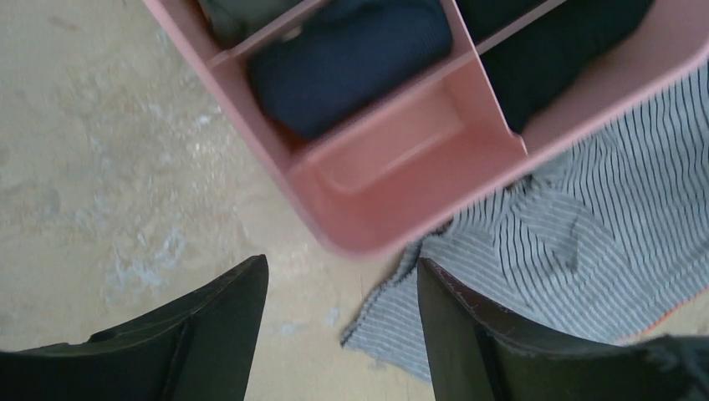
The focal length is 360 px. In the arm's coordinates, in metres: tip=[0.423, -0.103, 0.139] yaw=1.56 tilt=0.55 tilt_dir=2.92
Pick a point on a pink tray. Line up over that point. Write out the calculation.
Pink tray: at (375, 183)
Where the gripper would land: (330, 203)
Offset right in the image: about 0.036 m
Offset up in the image: about 0.000 m
Image right, in the arm's axes = (cos(yaw), sin(yaw)) = (cos(1.56), sin(1.56)) = (0.011, 1.000)
Image up, in the arm's axes = (-sin(yaw), cos(yaw)) = (-1.000, 0.011)
Move = offset right * image right + offset up * image up = 0.036 * (0.011, 1.000) + 0.000 * (-1.000, 0.011) = (0.000, 0.036) m
Target = tip + move = (0.423, -0.103) + (0.000, 0.036) = (0.423, -0.067) m
Length of the move = sqrt(0.000^2 + 0.036^2) = 0.036 m
Lined up before the move (within 0.02 m)? 0.036 >= 0.02, so no
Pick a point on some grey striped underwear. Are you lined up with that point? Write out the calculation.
Grey striped underwear: at (579, 246)
Where the gripper would land: (330, 203)
Offset right in the image: about 0.222 m
Offset up in the image: about -0.064 m
Image right, in the arm's axes = (cos(yaw), sin(yaw)) = (cos(1.56), sin(1.56)) = (0.011, 1.000)
Image up, in the arm's axes = (-sin(yaw), cos(yaw)) = (-1.000, 0.011)
Move = offset right * image right + offset up * image up = 0.222 * (0.011, 1.000) + (-0.064) * (-1.000, 0.011) = (0.066, 0.221) m
Target = tip + move = (0.423, -0.103) + (0.066, 0.221) = (0.489, 0.118) m
Length of the move = sqrt(0.066^2 + 0.221^2) = 0.231 m
Lined up (within 0.02 m)? 0.231 >= 0.02, so no
